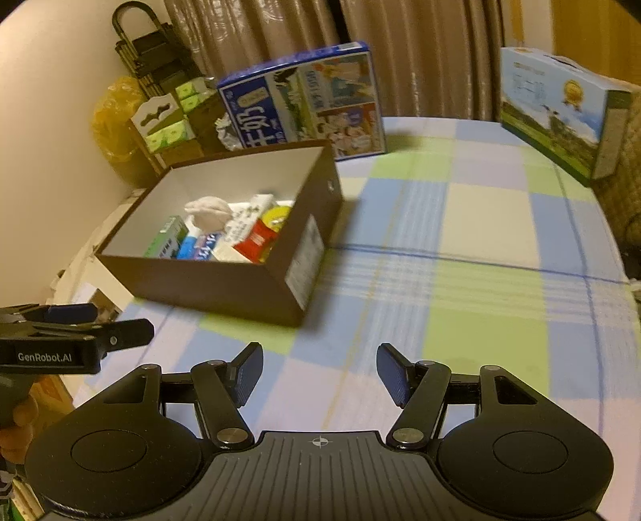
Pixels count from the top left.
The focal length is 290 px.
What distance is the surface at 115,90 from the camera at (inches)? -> 44.2 in.
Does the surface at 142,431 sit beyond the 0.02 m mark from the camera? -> Yes.
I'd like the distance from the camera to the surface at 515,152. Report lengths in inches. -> 19.0 in.
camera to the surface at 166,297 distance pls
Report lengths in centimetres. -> 41.6 cm.
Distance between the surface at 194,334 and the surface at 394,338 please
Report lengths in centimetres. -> 26.7 cm.
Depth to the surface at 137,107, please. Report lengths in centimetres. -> 120.3 cm.
